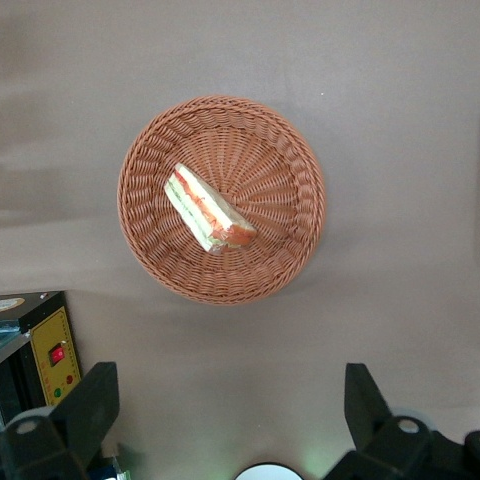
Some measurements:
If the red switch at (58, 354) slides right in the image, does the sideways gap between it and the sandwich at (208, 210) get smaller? Yes.
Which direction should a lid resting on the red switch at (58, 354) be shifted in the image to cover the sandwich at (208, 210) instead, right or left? Right.
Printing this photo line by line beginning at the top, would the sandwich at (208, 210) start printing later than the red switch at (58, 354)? No.
